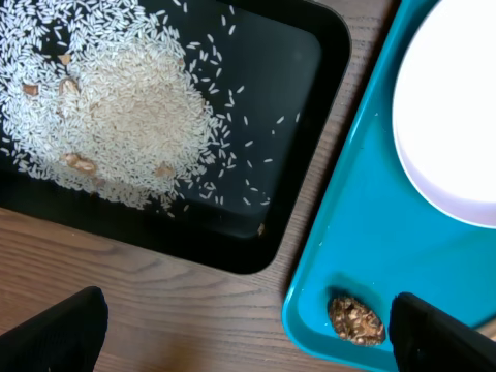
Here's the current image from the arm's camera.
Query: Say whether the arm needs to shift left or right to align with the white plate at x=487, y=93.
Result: right
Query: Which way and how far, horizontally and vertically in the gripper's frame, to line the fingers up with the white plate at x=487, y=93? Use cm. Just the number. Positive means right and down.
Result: [16.8, -2.8]
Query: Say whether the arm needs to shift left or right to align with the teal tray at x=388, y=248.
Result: right
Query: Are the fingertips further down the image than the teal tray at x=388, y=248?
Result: Yes
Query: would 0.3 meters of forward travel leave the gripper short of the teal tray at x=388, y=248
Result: No
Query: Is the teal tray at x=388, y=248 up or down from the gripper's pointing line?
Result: down
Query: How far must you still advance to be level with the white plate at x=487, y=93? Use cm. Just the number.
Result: 17.0
